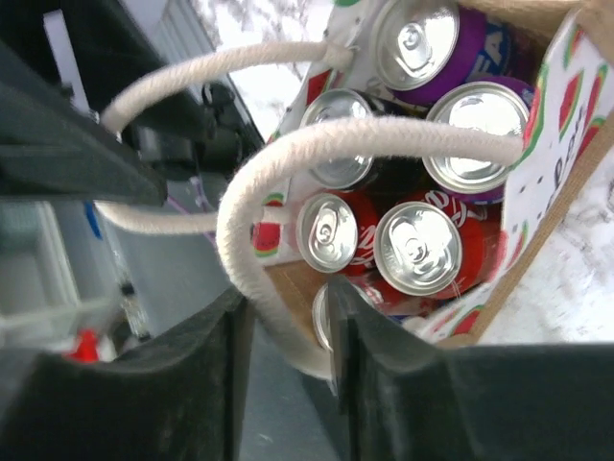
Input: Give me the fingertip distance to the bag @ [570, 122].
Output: I'd put it at 14.2cm.
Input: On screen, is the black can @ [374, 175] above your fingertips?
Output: Yes.
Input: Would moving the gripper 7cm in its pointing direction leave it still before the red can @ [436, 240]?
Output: no
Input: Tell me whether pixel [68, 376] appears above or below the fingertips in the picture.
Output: In the picture, pixel [68, 376] is below the fingertips.
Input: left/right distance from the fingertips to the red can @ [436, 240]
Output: 7.7cm to the right.
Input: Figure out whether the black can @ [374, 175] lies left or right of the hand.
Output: The black can @ [374, 175]? right.
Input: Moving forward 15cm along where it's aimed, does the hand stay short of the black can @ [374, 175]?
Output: no
